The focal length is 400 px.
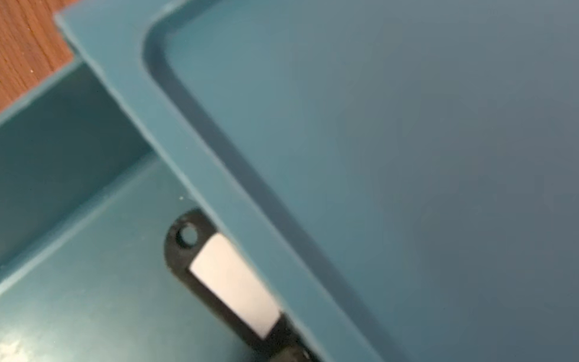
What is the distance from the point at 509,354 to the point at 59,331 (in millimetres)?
124

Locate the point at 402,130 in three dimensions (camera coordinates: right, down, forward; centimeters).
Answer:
(2.4, -1.0, 8.9)

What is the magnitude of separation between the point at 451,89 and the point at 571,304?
0.155 feet

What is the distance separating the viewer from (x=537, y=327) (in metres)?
0.09

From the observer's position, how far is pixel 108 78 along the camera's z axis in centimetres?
7.2

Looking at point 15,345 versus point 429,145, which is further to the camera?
point 15,345

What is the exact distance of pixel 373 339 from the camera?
0.249ft

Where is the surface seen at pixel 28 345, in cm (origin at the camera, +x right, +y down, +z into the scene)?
(-8.4, 4.9, 11.8)

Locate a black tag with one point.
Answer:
[218, 273]

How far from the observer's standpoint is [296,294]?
0.236 feet

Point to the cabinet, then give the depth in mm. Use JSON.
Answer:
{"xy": [525, 123], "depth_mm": 97}

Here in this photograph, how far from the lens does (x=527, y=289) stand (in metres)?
0.09

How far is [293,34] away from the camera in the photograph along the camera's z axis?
0.09m

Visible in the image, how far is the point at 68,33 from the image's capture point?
7.2 centimetres

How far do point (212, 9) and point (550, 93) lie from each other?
0.08 m

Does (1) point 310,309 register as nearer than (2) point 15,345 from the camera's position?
Yes

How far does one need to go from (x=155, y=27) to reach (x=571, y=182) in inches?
3.75

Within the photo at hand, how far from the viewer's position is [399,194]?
0.278ft

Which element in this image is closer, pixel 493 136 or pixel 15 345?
pixel 493 136
